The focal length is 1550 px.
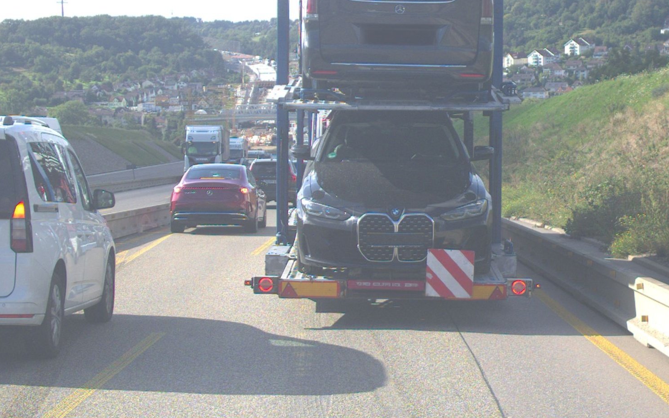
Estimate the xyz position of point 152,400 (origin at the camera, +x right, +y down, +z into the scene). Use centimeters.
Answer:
(-115, 120, 983)

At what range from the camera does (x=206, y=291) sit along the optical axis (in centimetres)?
1791

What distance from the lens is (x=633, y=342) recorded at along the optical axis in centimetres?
1305

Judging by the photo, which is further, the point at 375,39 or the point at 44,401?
the point at 375,39

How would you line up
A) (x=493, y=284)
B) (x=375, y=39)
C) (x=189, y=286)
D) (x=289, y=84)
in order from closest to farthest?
1. (x=493, y=284)
2. (x=375, y=39)
3. (x=289, y=84)
4. (x=189, y=286)

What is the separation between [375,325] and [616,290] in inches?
110

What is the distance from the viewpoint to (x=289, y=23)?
17065mm

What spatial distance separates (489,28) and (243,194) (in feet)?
58.3

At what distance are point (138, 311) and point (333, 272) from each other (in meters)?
2.44

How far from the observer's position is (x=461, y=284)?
13.6 meters

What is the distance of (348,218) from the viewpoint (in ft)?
45.9

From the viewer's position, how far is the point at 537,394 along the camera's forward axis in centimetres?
1014

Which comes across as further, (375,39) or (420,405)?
(375,39)

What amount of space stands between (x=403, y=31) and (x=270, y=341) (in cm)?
320

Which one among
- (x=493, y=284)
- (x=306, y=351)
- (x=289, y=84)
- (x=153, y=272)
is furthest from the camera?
(x=153, y=272)

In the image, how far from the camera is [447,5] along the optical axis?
46.4ft

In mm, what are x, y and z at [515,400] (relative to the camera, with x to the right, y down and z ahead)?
(1158, 1210, 9879)

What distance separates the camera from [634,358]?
11.9 metres

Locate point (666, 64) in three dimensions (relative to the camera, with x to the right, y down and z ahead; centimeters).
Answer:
(1701, -734, 7887)

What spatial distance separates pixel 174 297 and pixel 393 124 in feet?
11.4

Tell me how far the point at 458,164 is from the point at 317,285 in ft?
5.91

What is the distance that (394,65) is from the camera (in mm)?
14238

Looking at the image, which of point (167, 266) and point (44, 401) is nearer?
point (44, 401)
